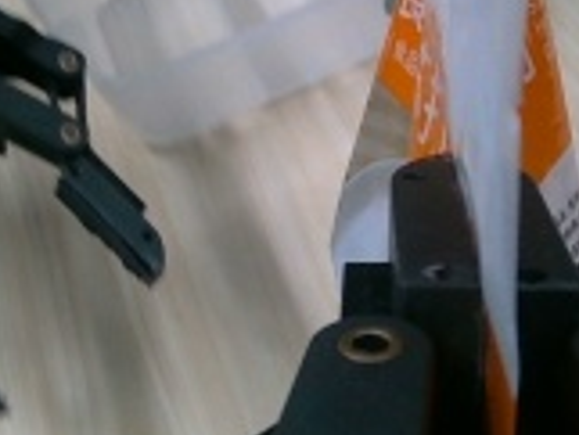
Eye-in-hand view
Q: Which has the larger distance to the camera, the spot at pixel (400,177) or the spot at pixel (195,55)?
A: The spot at pixel (195,55)
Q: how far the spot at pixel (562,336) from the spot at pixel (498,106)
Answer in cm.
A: Approximately 2.5 cm
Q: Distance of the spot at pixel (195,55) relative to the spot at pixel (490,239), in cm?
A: Approximately 24.1 cm
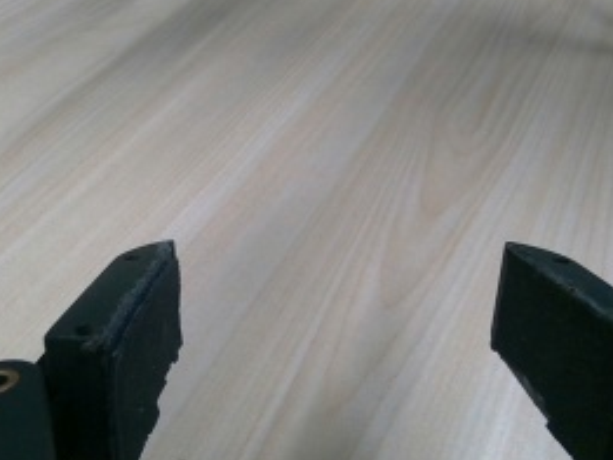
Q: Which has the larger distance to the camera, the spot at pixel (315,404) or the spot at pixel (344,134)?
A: The spot at pixel (344,134)
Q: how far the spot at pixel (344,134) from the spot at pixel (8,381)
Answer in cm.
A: Approximately 16.7 cm
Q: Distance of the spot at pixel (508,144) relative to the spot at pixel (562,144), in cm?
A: Approximately 2.4 cm
